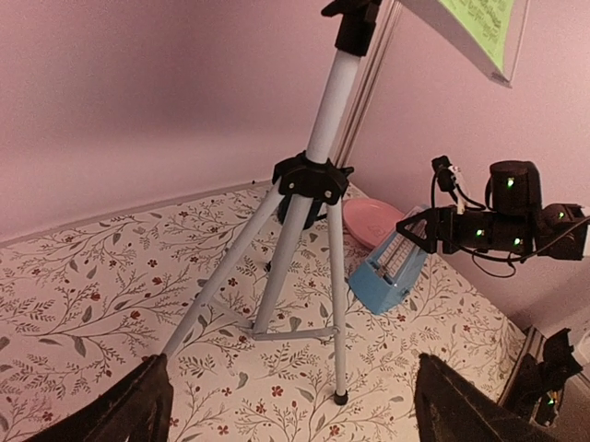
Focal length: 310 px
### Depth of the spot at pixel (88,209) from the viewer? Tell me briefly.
From where the picture was taken, the spot at pixel (88,209) is about 53.6 centimetres away.

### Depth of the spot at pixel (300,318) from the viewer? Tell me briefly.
From where the picture was taken, the spot at pixel (300,318) is about 49.4 centimetres away.

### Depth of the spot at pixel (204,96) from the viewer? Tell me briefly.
From where the picture was taken, the spot at pixel (204,96) is about 56.2 centimetres away.

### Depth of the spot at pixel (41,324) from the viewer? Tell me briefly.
From where the picture was taken, the spot at pixel (41,324) is about 34.2 centimetres away.

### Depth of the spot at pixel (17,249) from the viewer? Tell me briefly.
From where the picture was taken, the spot at pixel (17,249) is about 41.8 centimetres away.

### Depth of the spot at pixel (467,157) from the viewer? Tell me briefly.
From where the picture was taken, the spot at pixel (467,157) is about 67.0 centimetres away.

